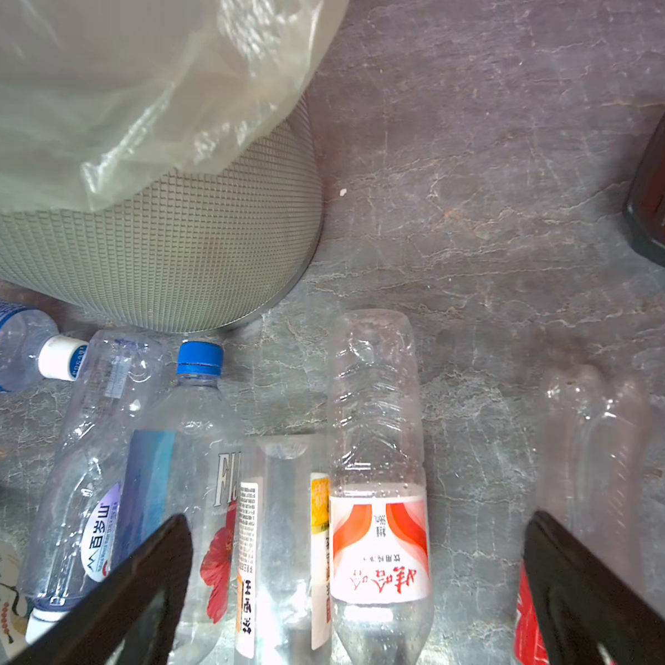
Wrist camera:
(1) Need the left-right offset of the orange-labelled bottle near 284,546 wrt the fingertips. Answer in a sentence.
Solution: For the fingers to line up with the orange-labelled bottle near 284,546, the hand should shift 4.2 centimeters left.
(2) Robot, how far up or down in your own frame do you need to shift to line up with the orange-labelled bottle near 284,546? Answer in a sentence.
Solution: In the wrist camera image, the vertical offset of the orange-labelled bottle near 284,546 from the gripper's pointing line is 11.8 centimeters down.
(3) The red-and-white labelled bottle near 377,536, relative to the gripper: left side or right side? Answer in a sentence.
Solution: For alignment with the red-and-white labelled bottle near 377,536, the direction of travel is right.
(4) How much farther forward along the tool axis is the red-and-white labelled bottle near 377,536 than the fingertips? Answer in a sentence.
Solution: The gripper's remaining advance to be level with the red-and-white labelled bottle near 377,536 is 7.5 centimeters.
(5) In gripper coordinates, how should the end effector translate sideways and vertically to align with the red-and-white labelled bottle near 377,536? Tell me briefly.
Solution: Go 1.2 centimeters right and 10.3 centimeters down.
